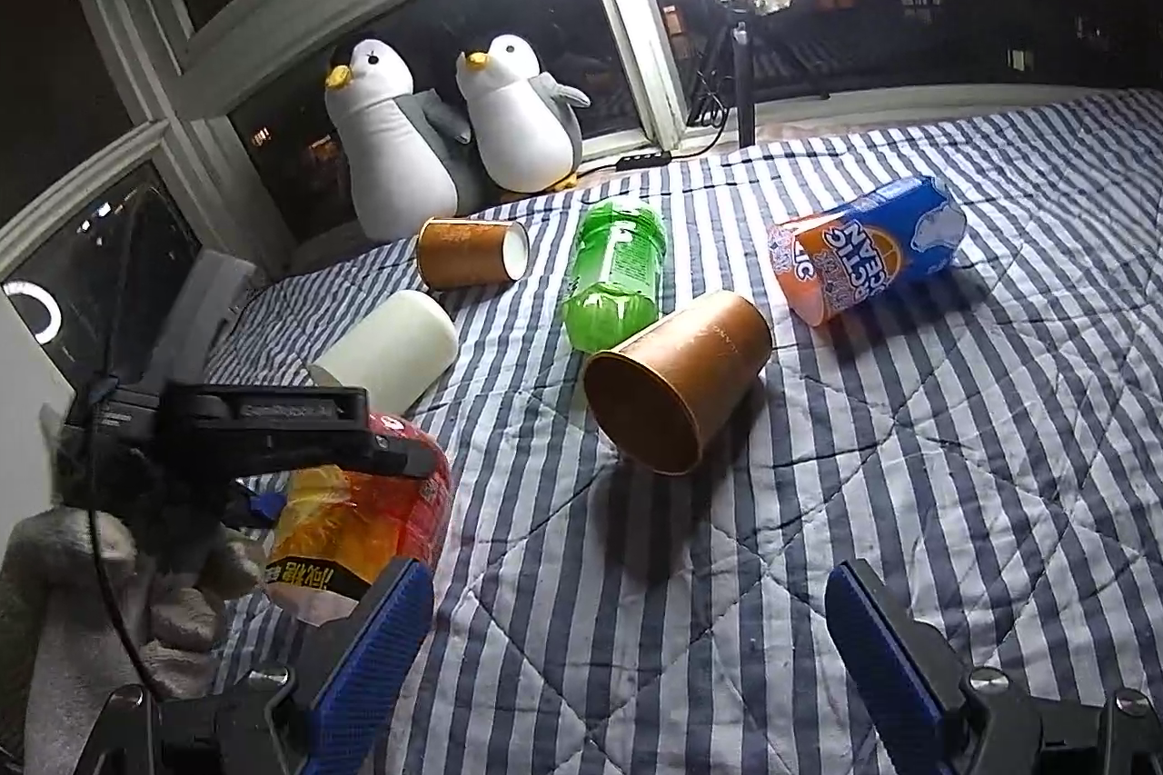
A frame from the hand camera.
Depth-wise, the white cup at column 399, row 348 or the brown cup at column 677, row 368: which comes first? the brown cup
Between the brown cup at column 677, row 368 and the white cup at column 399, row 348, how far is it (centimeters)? roughly 21.8cm
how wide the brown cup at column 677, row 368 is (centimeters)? roughly 6.0cm
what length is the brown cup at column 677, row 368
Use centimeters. roughly 10.0cm
